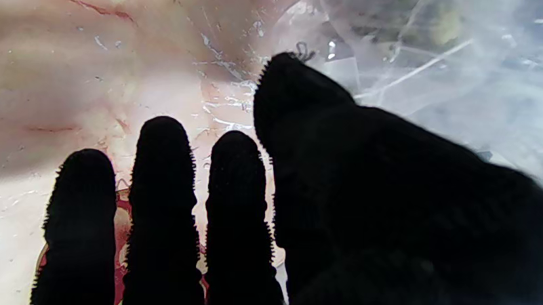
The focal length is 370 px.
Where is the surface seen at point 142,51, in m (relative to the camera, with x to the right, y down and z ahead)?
(-0.075, -0.058, 0.203)

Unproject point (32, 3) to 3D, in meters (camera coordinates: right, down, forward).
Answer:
(-0.103, -0.064, 0.144)

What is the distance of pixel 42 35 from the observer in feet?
0.51

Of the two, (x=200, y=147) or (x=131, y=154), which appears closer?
(x=131, y=154)

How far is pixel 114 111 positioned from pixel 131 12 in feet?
0.19

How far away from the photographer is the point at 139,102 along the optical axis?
8.64 inches

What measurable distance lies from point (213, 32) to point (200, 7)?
0.075 feet

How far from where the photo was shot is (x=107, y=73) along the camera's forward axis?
0.629 ft

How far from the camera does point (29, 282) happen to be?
8.93 inches

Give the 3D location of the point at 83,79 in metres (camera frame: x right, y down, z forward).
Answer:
(-0.099, -0.038, 0.182)

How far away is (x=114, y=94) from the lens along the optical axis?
20.2 cm

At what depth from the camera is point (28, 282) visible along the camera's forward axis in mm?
227

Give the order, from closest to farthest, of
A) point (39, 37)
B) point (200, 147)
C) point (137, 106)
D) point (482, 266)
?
point (482, 266) < point (39, 37) < point (137, 106) < point (200, 147)

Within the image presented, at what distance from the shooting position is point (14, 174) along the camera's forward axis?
18.0 cm

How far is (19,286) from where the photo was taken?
8.75 inches

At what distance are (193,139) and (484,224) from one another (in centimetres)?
24.6

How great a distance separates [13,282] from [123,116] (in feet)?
0.42

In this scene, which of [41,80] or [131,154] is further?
[131,154]

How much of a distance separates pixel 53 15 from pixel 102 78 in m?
0.04

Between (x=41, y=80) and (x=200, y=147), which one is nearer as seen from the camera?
(x=41, y=80)

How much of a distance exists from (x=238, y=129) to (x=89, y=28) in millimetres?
172

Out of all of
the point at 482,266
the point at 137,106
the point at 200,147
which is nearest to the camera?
the point at 482,266

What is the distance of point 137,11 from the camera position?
18.7cm
